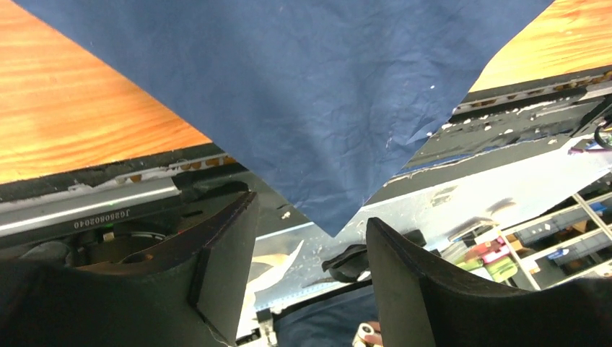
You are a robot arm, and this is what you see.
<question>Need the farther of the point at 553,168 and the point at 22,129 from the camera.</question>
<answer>point at 553,168</answer>
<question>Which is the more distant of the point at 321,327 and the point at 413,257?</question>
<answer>point at 321,327</answer>
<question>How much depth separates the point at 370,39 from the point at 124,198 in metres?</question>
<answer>0.055</answer>
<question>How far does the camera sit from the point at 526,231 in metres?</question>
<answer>3.747</answer>
